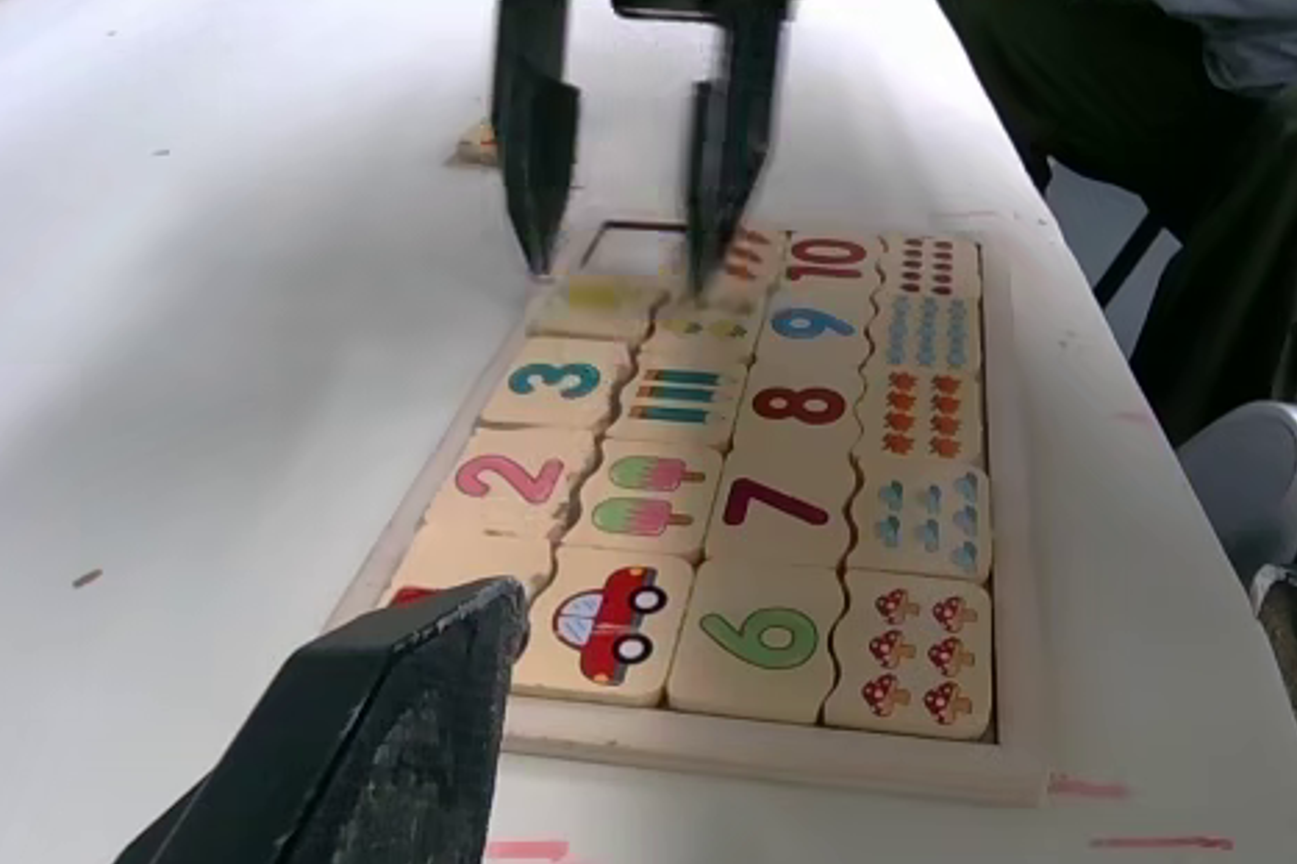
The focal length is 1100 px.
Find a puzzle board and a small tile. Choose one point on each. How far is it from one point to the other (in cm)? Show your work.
Puzzle board: pixel (751, 498), depth ≈ 22.6 cm
Small tile: pixel (917, 512), depth ≈ 22.6 cm
Difference in the image plane ≈ 3.4 cm
Depth difference = 22.6 - 22.6 = 0.0 cm
Distance = √(difference in the image plane² + depth difference²) = √(3.4² + 0.0²) = 3.4 cm
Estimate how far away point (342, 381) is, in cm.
26.6
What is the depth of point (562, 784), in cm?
17.6
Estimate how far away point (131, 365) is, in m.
0.269
